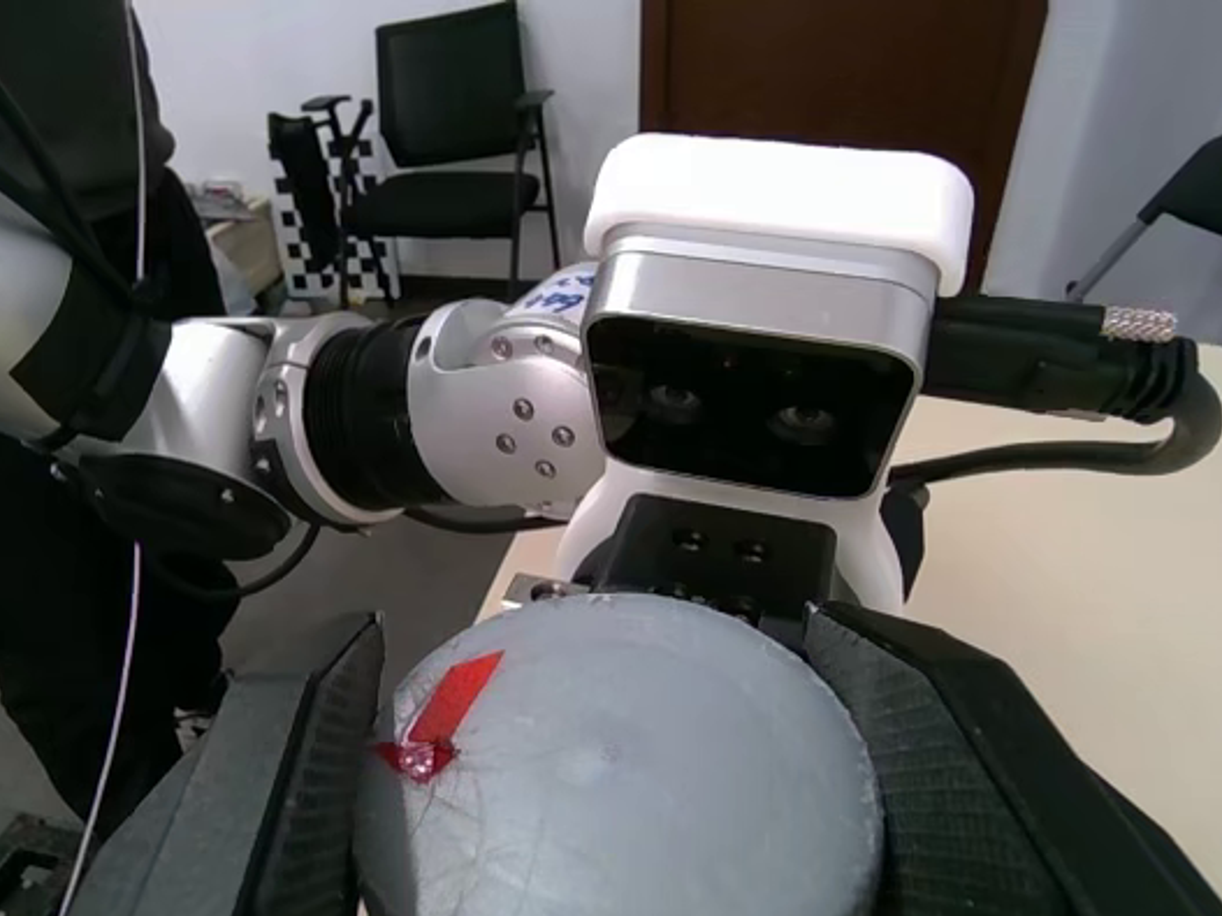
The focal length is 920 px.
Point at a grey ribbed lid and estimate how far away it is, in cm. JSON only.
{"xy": [622, 898], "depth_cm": 6.9}
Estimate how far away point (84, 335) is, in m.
0.26
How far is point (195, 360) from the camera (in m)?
0.28
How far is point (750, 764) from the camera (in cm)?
7.8
